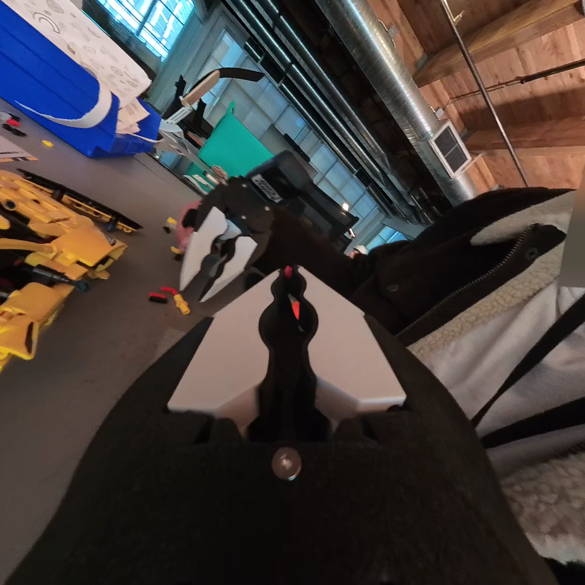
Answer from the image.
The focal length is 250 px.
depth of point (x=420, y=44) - 3268 mm.
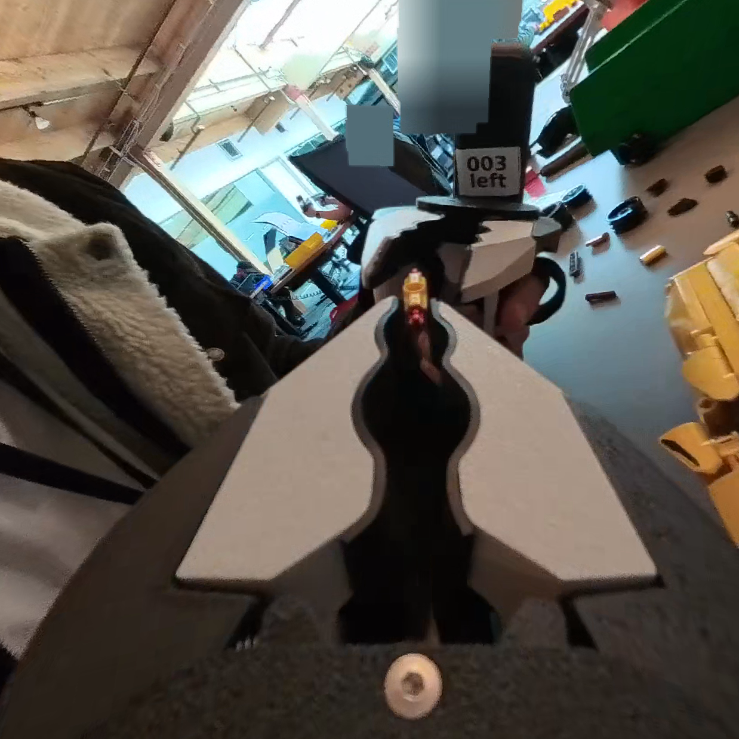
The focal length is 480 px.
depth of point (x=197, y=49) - 4757 mm.
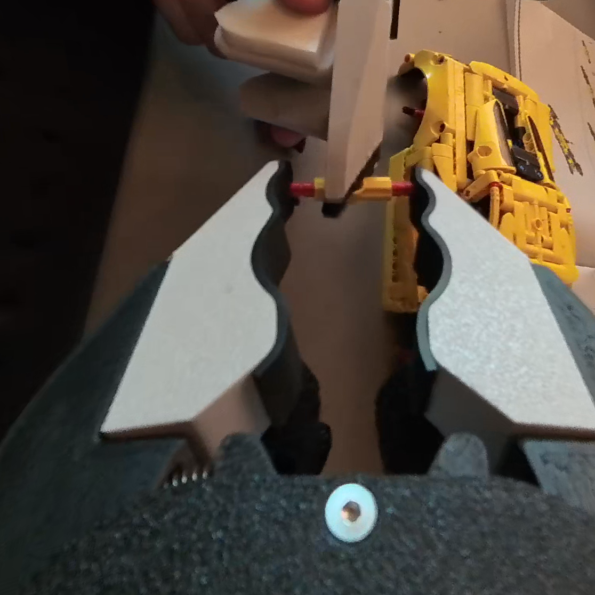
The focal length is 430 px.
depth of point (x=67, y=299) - 188 mm.
